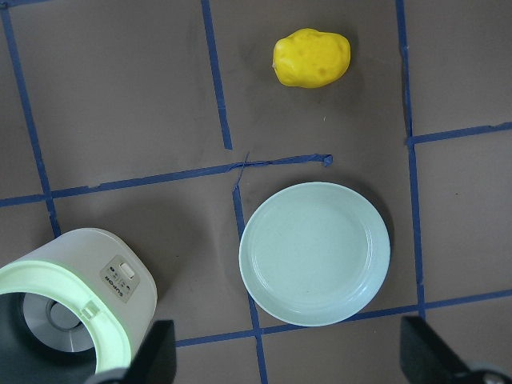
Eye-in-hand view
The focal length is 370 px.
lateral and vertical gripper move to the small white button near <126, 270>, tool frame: left: 16 cm, then down: 6 cm
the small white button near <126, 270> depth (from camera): 42 cm
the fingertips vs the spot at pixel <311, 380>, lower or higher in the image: higher
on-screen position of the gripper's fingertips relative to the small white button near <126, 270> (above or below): below
